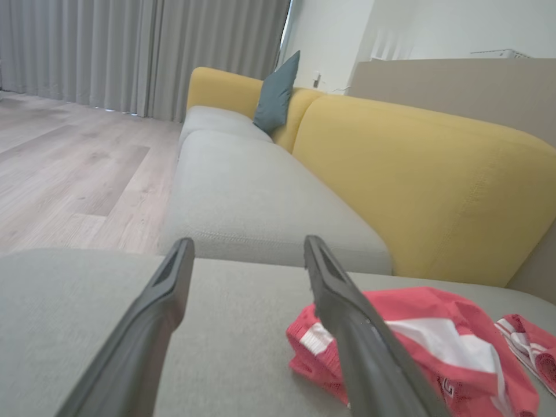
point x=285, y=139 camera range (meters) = 1.78
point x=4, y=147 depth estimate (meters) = 1.47
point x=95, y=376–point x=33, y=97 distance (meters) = 4.07
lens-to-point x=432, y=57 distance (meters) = 1.60
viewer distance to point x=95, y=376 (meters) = 0.05
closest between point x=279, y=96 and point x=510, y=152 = point x=510, y=152
